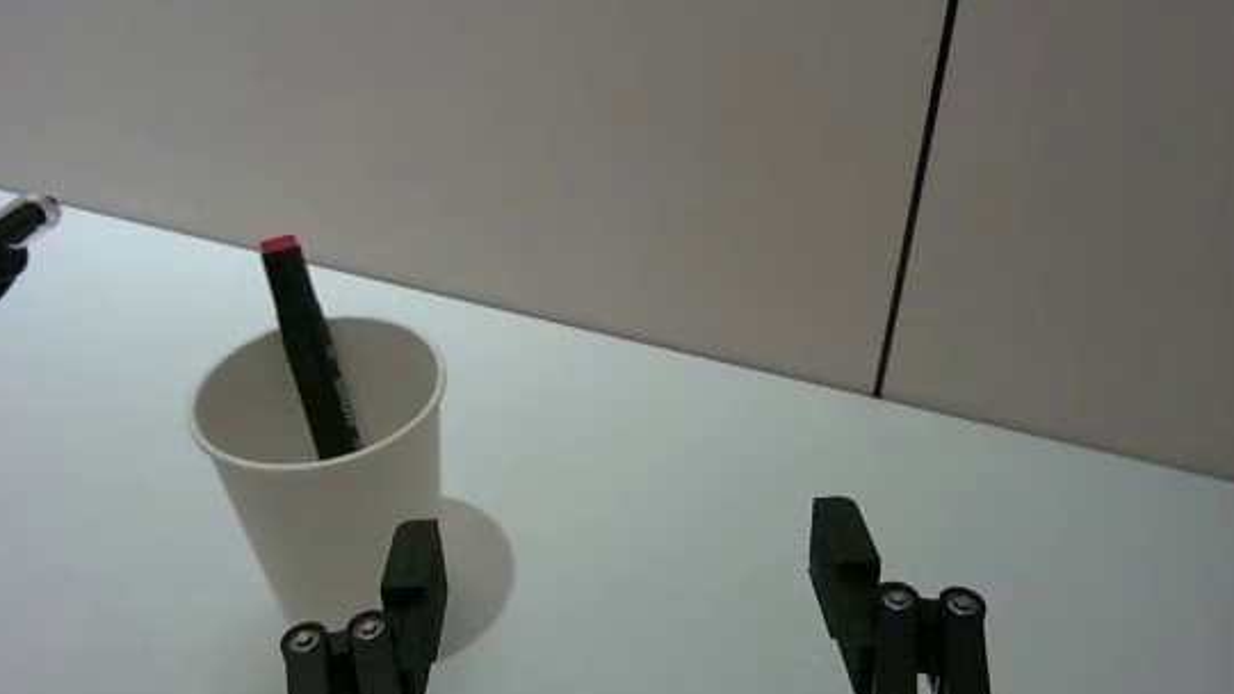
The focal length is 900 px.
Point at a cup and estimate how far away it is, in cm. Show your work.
Location: (320, 521)
Edge pixels: (238, 512), (437, 409)
Size in the image = √((437 − 238)² + (512 − 409)²) = 224 px
Actual size ≈ 7.4 cm
Depth = focal length × actual size / size in the image = 900 × 7.4 / 224 = 29.7 cm
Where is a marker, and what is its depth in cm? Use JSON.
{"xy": [334, 430], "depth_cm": 34.4}
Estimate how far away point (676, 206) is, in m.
0.484
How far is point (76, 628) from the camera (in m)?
0.366
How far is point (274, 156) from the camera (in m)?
0.579
